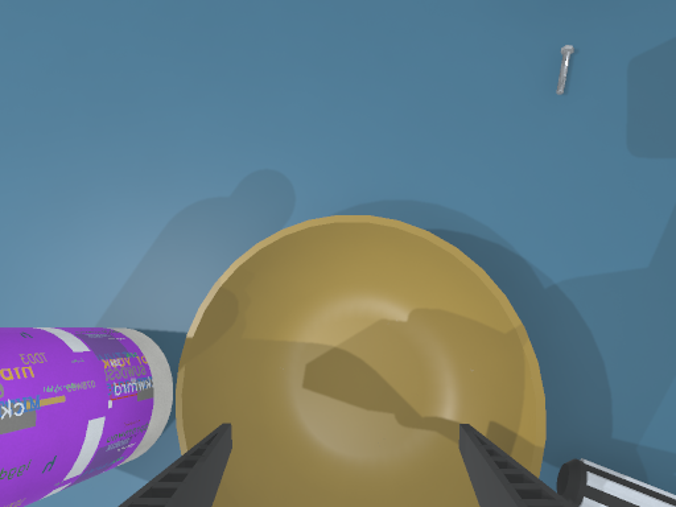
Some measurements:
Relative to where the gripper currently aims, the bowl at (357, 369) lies 0.005 m right and 0.009 m up.
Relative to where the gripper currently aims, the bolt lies 0.100 m right and 0.144 m up.
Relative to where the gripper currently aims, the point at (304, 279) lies 0.019 m left and 0.049 m up.
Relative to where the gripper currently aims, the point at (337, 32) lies 0.004 m left and 0.173 m up.
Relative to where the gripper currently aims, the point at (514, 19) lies 0.082 m right and 0.171 m up.
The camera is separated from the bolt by 0.191 m.
